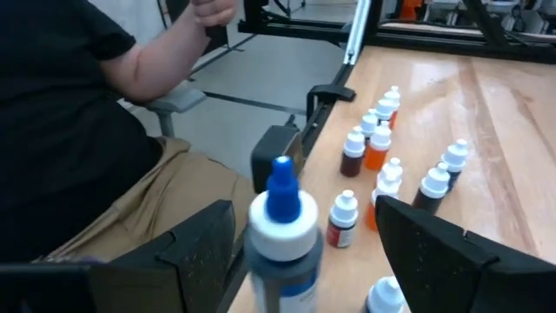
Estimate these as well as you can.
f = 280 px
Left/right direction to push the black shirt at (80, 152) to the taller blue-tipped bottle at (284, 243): right.
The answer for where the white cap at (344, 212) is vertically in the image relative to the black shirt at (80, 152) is down.
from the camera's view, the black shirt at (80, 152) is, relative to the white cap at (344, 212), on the left.
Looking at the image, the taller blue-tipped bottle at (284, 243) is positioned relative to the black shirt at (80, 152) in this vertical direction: down.
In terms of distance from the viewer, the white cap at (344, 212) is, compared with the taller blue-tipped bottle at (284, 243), farther.
